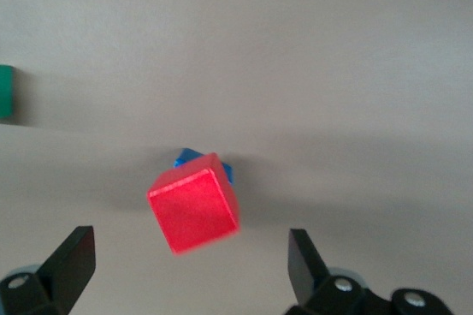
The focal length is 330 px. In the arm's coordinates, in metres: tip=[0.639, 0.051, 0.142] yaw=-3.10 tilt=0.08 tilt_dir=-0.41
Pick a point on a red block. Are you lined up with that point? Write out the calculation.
Red block: pixel (194, 211)
Spot straight below the gripper: (204, 202)
Gap right in the picture: about -0.006 m
Gap up in the picture: about -0.007 m
Picture right, in the arm's axes = (cos(yaw), sin(yaw)) = (cos(-3.10), sin(-3.10)) = (-0.999, -0.042)
Picture up, in the arm's axes = (-sin(yaw), cos(yaw)) = (0.042, -0.999)
Move = gap right * picture right + gap up * picture up = -0.006 * (-0.999, -0.042) + (-0.007) * (0.042, -0.999) = (0.006, 0.007) m
Target = tip + move = (0.639, 0.051) + (0.006, 0.007) = (0.645, 0.058) m
Length of the move = sqrt(0.006^2 + 0.007^2) = 0.009 m
Lined up (within 0.02 m)? 0.009 < 0.02, so yes
